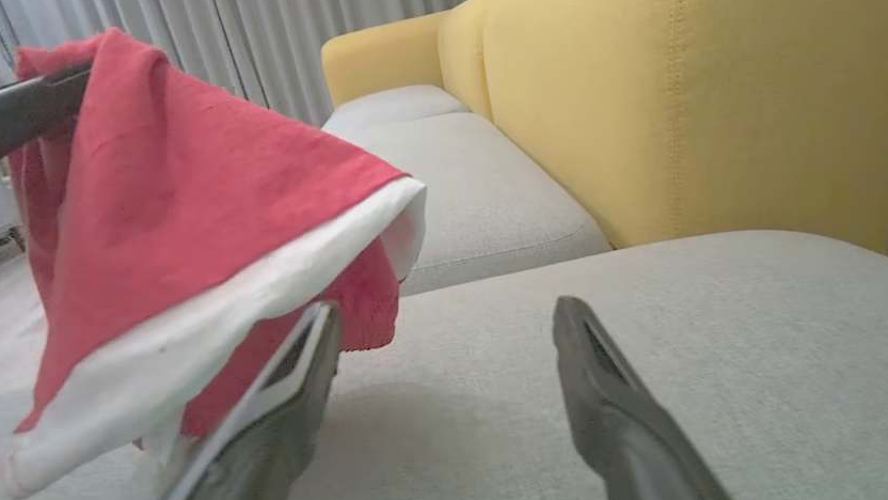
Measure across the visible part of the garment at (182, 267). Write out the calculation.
True size ≈ 15.1 cm
Opposite edges: (29, 262), (405, 275)
Size in pixels = √((405 - 29)² + (275 - 262)²) = 376 px
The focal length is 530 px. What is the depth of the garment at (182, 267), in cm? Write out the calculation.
Distance = focal length × true size / size in pixels = 530 × 15.1 / 376 = 21.3 cm
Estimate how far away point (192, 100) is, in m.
0.208
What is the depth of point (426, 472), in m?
0.264
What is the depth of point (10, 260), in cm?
247.9
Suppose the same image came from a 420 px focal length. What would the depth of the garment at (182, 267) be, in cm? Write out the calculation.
Distance = focal length × true size / size in pixels = 420 × 15.1 / 376 = 16.9 cm
